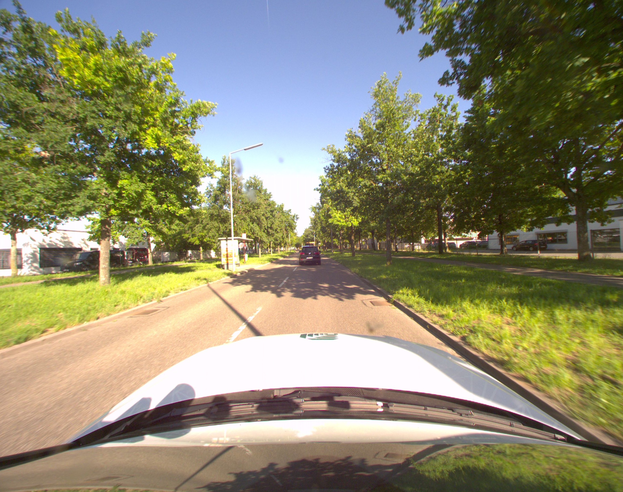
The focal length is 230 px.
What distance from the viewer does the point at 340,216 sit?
24.7 m

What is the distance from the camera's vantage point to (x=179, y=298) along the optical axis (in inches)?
323

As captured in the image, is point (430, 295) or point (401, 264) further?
point (401, 264)

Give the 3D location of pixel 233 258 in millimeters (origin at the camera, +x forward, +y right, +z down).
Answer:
(16356, -5761, 940)

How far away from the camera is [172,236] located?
3971 centimetres

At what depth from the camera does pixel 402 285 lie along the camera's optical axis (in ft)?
25.6

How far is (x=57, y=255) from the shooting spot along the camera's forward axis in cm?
2437

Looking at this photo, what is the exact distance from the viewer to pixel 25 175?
7145 millimetres

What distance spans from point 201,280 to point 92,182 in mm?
5669

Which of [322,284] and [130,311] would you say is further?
[322,284]

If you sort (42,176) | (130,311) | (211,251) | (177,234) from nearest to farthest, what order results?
(130,311), (42,176), (177,234), (211,251)

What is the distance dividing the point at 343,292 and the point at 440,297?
115 inches

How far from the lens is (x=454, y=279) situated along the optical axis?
9.03 metres

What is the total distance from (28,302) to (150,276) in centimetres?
749

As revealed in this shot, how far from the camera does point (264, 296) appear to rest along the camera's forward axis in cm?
738

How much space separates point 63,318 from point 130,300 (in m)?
1.76

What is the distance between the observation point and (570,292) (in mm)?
5419

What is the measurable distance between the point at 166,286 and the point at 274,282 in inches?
168

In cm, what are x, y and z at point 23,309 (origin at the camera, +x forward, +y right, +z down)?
(589, -738, 161)

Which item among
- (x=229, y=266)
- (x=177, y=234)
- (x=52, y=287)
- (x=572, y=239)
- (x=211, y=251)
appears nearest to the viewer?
(x=52, y=287)

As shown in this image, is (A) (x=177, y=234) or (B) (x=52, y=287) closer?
(B) (x=52, y=287)

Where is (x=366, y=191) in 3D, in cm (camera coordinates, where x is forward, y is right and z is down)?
(1451, 317, -325)

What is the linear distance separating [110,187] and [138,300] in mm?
4635
